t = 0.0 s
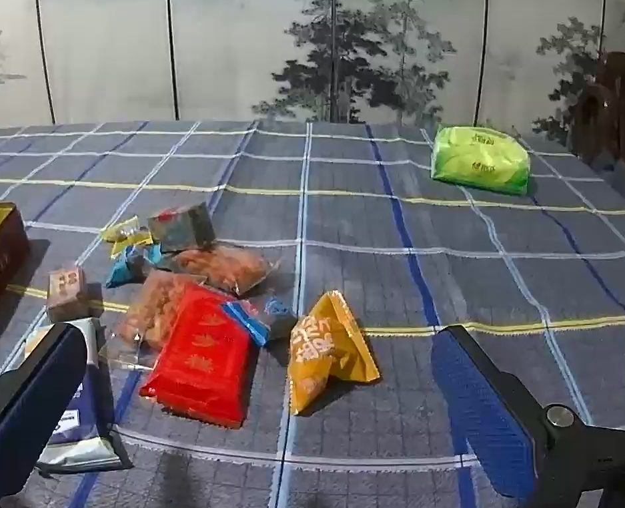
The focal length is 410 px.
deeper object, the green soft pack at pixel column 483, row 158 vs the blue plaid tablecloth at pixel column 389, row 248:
green soft pack
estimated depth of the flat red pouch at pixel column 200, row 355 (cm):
25.2
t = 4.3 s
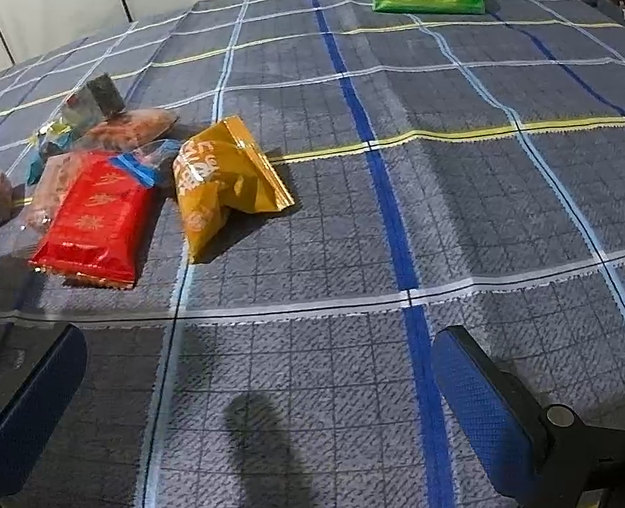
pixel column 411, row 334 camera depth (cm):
16.4
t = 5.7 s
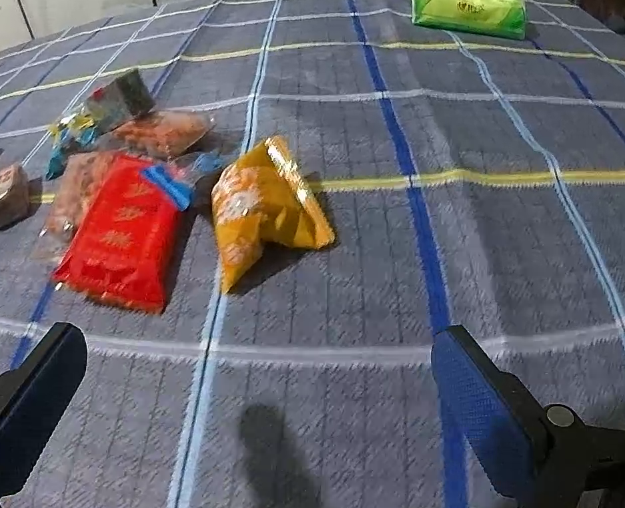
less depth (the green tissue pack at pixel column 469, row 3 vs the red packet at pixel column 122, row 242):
red packet
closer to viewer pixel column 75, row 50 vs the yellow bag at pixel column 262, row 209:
yellow bag at pixel column 262, row 209
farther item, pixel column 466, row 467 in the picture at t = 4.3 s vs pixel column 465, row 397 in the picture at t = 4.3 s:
pixel column 466, row 467 in the picture at t = 4.3 s
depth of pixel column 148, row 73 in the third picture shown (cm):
38.8
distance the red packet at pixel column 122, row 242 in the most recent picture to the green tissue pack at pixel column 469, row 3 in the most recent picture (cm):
42.7
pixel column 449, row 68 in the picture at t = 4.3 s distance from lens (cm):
30.9
